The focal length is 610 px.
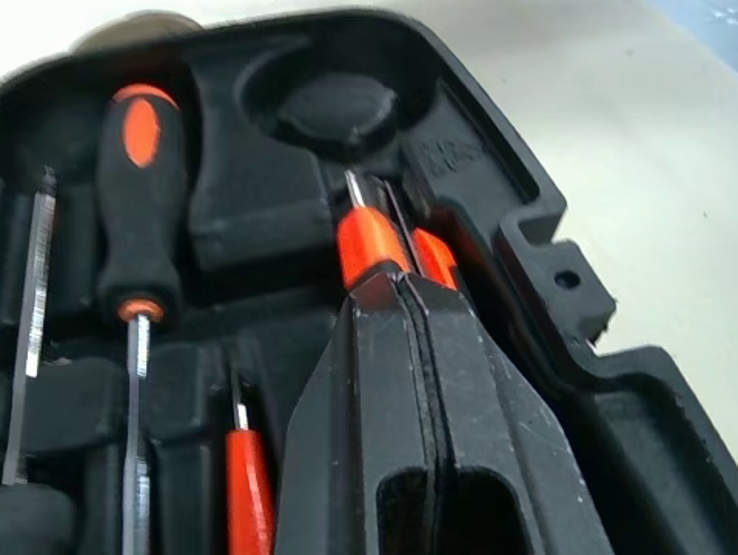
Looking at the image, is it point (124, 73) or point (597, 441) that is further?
point (124, 73)

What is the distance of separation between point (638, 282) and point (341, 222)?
0.248 feet

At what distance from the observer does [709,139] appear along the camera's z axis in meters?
0.19

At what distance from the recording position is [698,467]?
0.10 meters

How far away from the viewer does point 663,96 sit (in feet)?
0.66

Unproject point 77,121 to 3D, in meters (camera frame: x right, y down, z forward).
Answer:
(-0.085, -0.046, 0.175)

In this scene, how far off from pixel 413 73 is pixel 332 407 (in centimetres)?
13.8

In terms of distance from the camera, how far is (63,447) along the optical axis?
0.11m

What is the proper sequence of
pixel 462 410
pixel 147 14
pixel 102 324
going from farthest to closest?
pixel 147 14, pixel 102 324, pixel 462 410

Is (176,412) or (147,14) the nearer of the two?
(176,412)

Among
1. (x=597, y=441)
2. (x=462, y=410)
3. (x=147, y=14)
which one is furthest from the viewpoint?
(x=147, y=14)

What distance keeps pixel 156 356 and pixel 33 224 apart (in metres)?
0.06

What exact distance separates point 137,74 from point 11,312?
87mm

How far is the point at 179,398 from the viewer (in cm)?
11.3

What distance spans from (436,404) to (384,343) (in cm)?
1.1

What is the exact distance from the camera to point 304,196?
148 millimetres

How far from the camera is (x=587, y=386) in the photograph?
0.372ft

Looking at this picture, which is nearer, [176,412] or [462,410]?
[462,410]

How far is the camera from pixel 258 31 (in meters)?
0.19

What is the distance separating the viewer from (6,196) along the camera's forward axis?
6.05 inches

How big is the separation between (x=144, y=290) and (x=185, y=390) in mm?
28

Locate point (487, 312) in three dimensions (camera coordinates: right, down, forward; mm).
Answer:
(26, 7, 135)

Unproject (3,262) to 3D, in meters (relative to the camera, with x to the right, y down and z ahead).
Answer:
(-0.086, -0.003, 0.141)
